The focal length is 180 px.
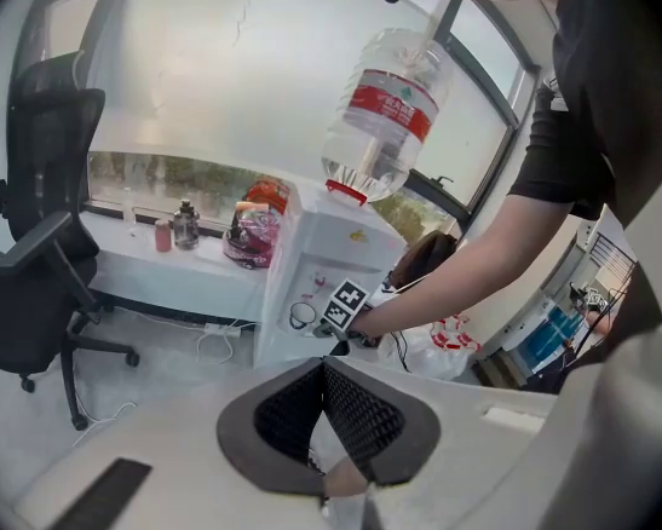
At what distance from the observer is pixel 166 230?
63.6 centimetres

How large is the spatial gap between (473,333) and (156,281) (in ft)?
6.075

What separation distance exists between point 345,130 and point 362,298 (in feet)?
1.253

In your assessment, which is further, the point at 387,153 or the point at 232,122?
the point at 232,122

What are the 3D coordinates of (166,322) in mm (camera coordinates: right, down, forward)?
(-883, 315, 753)

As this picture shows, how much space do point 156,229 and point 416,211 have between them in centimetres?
158.6

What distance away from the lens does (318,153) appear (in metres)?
0.843

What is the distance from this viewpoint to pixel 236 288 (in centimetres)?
76.9

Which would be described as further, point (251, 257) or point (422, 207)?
point (422, 207)

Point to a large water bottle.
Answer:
(381,111)

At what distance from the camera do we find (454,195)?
114.6 cm

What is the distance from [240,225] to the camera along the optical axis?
74.5 centimetres

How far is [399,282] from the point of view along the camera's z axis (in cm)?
122.1

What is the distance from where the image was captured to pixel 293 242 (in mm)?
397

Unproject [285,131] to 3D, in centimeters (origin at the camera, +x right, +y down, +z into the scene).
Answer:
(-21.7, -64.8, 74.8)

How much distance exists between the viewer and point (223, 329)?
0.860 meters

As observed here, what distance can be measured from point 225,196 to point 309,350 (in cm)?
91.3

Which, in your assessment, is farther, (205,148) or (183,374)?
(205,148)
